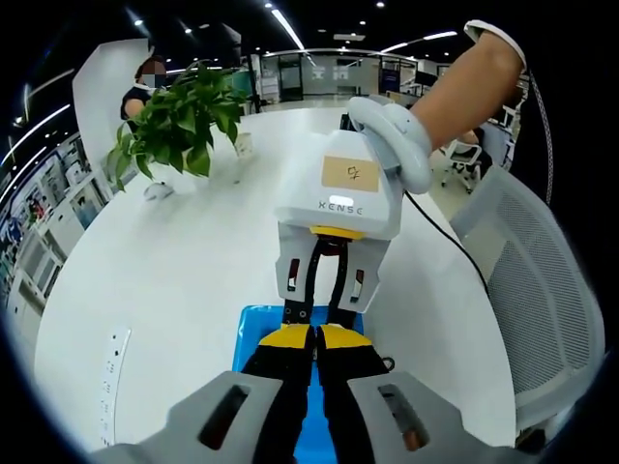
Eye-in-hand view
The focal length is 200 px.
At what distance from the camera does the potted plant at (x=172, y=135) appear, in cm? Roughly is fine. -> Measured from the camera, the potted plant at (x=172, y=135) is 32 centimeters away.
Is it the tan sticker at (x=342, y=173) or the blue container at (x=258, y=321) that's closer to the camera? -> Of the tan sticker at (x=342, y=173) and the blue container at (x=258, y=321), the shallower in depth is the tan sticker.
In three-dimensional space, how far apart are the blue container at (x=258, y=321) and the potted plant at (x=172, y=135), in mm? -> The Euclidean distance from the blue container at (x=258, y=321) to the potted plant at (x=172, y=135) measures 403 millimeters.
